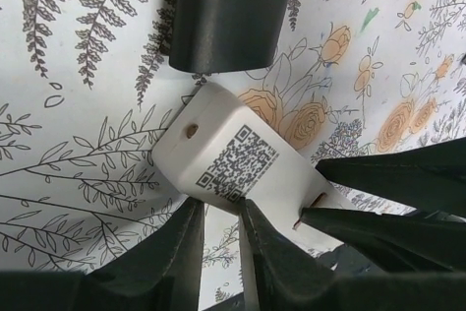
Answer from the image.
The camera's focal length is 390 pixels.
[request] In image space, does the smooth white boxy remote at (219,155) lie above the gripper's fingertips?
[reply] yes
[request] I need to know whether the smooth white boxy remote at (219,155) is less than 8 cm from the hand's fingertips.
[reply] yes
